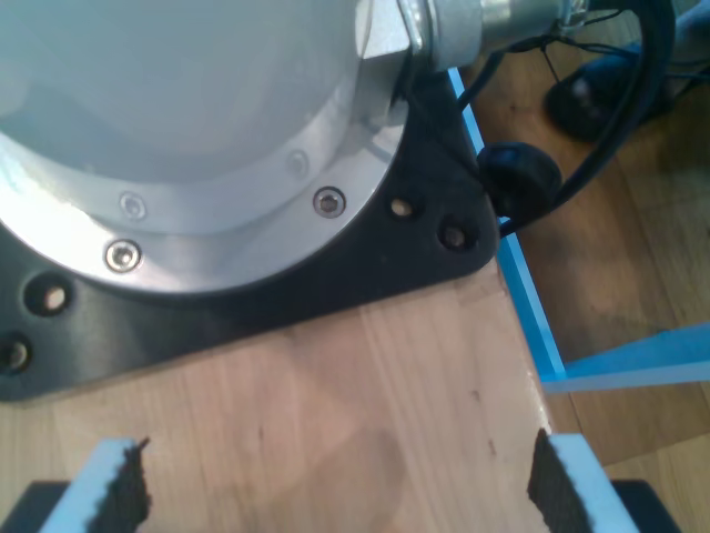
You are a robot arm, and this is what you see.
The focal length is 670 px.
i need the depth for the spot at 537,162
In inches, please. 7.6 inches.
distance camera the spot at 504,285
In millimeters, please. 197 millimeters.
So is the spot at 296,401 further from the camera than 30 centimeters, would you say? No.
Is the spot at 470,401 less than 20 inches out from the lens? Yes.
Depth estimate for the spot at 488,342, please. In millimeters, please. 192 millimeters.
